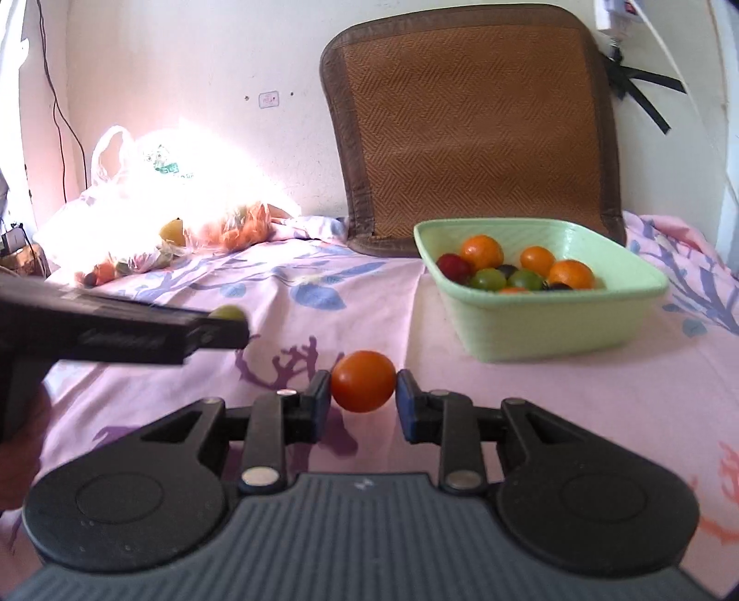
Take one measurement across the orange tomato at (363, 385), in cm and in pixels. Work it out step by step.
Physical size ≈ 2.5 cm
Edges: (363, 350), (363, 412)
Size in the image = 412 - 350 = 62 px
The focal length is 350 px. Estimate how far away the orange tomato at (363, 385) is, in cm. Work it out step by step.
Depth = focal length · physical size / size in the image = 350 · 2.5 / 62 = 14.1 cm
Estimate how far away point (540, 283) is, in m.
0.23
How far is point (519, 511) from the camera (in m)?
0.04
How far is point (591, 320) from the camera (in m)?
0.17
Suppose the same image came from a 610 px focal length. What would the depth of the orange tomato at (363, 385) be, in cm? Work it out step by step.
Depth = focal length · physical size / size in the image = 610 · 2.5 / 62 = 24.6 cm
